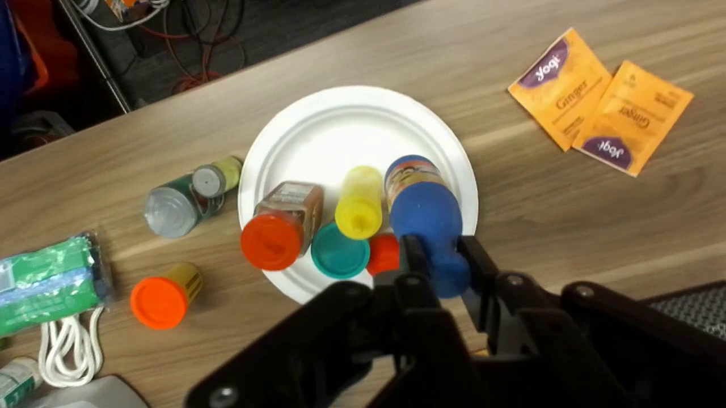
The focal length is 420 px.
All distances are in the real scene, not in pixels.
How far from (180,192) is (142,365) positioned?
0.823 feet

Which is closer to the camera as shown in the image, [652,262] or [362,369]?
[362,369]

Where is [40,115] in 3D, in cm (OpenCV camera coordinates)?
(-99.9, -28.1, 128.2)

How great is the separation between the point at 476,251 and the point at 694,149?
0.33 meters

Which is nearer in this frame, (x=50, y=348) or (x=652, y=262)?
(x=652, y=262)

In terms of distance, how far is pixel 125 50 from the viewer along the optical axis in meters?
1.41

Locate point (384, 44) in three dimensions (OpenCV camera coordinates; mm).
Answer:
(17, -139, 355)

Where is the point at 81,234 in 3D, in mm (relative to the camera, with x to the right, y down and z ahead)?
(-284, 28, 418)

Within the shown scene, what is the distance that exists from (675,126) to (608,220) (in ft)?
0.31

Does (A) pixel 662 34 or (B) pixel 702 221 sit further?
(B) pixel 702 221

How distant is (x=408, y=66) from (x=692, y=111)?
9.55 inches

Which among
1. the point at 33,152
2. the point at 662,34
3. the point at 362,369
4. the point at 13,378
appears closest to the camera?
the point at 362,369

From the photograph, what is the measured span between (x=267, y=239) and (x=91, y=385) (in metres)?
0.34

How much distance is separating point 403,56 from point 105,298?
36.8cm

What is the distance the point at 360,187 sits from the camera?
315 millimetres

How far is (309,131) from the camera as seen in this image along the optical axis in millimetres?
370

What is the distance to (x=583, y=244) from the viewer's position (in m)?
0.39

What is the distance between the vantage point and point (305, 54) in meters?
0.36

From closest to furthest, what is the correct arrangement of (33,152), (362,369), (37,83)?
(362,369) → (33,152) → (37,83)

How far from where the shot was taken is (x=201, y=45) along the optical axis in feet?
4.58

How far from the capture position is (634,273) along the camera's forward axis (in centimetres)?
39.5

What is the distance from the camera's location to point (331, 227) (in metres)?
0.34

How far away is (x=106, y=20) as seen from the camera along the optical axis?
1.38m
